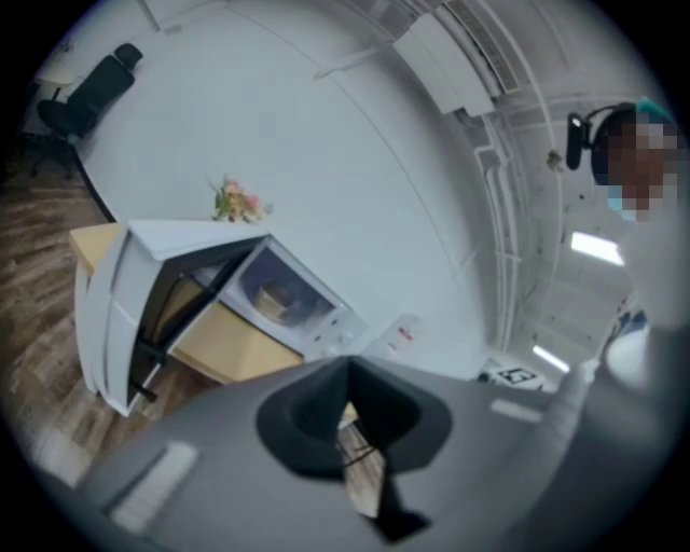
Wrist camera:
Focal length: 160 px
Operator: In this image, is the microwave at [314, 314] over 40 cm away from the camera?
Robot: Yes.
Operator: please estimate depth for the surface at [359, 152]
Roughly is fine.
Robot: 110 cm.
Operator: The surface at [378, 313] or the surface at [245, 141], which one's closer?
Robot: The surface at [245, 141].
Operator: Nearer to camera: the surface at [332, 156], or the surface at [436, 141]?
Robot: The surface at [332, 156].
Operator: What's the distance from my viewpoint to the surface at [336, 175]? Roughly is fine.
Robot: 110 cm.
